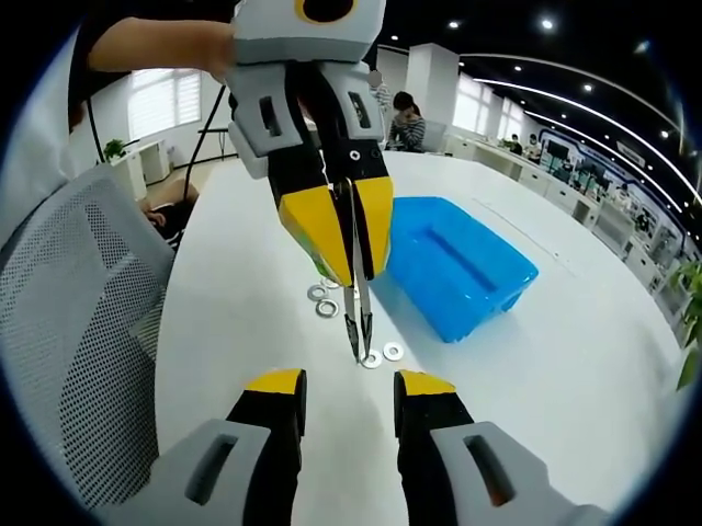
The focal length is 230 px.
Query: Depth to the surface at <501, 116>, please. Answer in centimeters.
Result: about 412.2 centimeters
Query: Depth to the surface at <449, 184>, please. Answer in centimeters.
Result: about 52.2 centimeters
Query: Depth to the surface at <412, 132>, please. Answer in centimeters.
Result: about 185.5 centimeters
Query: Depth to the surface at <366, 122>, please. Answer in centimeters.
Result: about 10.5 centimeters
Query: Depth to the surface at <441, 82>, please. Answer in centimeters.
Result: about 298.2 centimeters
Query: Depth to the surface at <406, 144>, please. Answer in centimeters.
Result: about 193.3 centimeters
